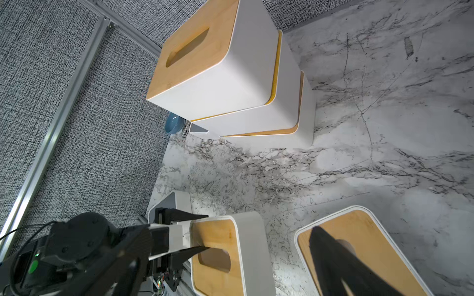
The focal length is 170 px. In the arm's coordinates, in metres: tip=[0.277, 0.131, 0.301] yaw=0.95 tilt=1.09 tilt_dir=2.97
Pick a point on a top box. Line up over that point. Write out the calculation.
Top box: pixel (213, 76)
Going straight down, the gripper lands at: (335, 235)
Gap right in the picture ≈ -0.041 m
Gap up in the picture ≈ 0.157 m
Picture right, in the arm's axes = (cos(yaw), sin(yaw)) = (cos(0.95), sin(0.95)) = (0.582, 0.813)
Picture up, in the arm's axes = (-sin(yaw), cos(yaw)) = (-0.813, 0.582)
Move = gap right · picture right + gap up · picture up = -0.041 · (0.582, 0.813) + 0.157 · (-0.813, 0.582) = (-0.152, 0.058) m
Goal = tip + move = (0.277, 0.131) + (-0.152, 0.058) = (0.125, 0.189) m
Distance to move = √((-0.152)² + 0.058²) = 0.163 m
Lined up before the move (within 0.02 m)? 0.163 ≥ 0.02, so no
